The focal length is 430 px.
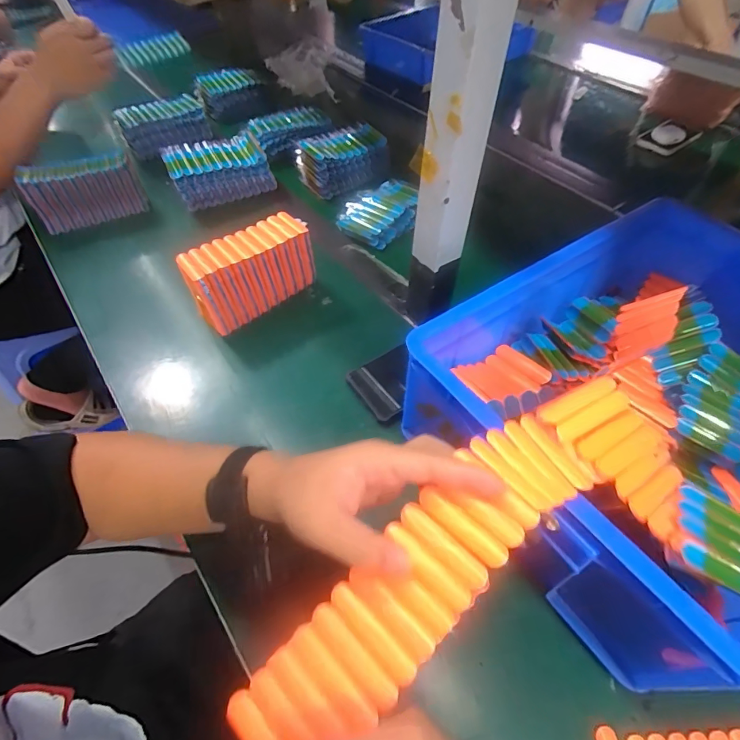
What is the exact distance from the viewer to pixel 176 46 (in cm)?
95.5

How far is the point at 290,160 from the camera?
0.84 meters

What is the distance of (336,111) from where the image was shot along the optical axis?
108.2 centimetres

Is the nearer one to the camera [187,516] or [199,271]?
[187,516]

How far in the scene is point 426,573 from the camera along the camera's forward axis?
0.839 ft

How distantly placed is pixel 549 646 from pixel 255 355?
1.415ft

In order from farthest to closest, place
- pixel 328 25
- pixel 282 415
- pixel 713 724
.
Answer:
pixel 328 25 → pixel 282 415 → pixel 713 724

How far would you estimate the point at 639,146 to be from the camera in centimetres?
92.8

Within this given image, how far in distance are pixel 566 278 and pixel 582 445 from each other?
231 mm

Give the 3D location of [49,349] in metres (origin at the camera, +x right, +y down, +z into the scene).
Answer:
(-0.728, -0.046, 0.984)

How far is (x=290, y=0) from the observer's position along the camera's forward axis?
1440 millimetres

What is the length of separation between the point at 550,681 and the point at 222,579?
0.29 metres

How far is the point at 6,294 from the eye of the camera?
834 mm

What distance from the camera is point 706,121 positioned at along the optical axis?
96.0 cm

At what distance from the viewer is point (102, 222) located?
71.5 centimetres

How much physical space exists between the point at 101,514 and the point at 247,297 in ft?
0.98

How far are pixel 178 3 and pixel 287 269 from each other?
160.6 centimetres

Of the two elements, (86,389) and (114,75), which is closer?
(114,75)

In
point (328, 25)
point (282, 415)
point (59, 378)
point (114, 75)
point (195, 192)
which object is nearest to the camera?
point (282, 415)

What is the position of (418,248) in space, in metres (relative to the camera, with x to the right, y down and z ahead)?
(0.055, -0.137, 0.489)

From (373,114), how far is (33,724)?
1.21m

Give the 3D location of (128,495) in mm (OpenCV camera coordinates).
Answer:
(-195, 101, 349)

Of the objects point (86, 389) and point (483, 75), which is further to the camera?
point (86, 389)
